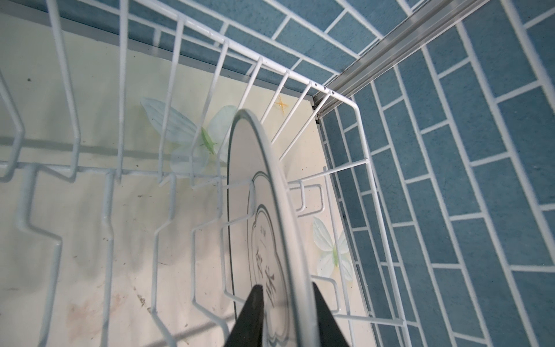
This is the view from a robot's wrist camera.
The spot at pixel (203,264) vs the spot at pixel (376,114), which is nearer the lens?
spot at pixel (203,264)
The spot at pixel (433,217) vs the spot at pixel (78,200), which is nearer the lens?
spot at pixel (78,200)
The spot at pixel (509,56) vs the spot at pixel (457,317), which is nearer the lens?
spot at pixel (509,56)
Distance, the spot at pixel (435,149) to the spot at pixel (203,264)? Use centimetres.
34.4
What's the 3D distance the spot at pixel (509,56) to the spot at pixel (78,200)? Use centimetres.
46.0
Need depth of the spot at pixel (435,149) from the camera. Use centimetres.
29.3
